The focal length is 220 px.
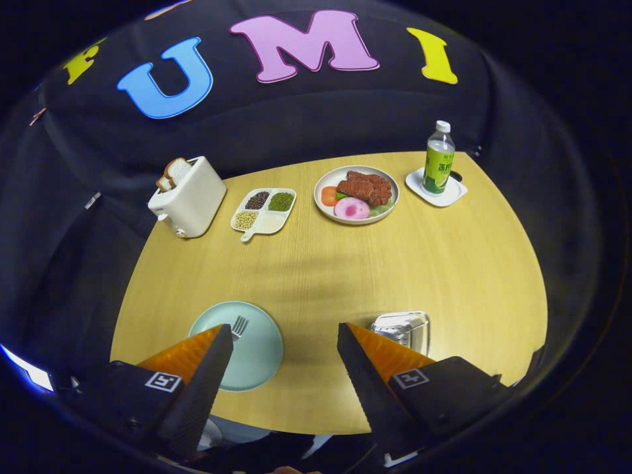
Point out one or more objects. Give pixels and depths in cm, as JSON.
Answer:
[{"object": "plate", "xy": [255, 355], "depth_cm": 31.4}, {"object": "fork", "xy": [239, 326], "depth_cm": 35.5}]

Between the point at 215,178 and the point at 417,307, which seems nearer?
the point at 417,307

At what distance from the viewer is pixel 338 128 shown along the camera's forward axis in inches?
25.08

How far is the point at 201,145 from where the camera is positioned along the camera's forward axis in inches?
25.06

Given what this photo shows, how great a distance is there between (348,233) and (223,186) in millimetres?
446

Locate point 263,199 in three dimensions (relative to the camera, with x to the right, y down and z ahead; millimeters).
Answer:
(-143, -120, 580)

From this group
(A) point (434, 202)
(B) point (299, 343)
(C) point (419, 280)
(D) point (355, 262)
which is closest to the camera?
(B) point (299, 343)

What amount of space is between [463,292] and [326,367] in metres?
0.29

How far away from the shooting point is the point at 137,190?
0.74 m

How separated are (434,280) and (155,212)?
686 mm

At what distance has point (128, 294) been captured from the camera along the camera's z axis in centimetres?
44.9

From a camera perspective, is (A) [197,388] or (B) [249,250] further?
(B) [249,250]

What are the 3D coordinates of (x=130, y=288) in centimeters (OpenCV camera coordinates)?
(-56.3, 18.0, 46.3)

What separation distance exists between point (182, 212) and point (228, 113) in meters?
0.41

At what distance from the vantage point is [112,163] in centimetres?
57.3

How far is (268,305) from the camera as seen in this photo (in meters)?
0.38

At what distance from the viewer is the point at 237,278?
435 millimetres

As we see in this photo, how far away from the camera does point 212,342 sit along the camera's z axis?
0.10 m
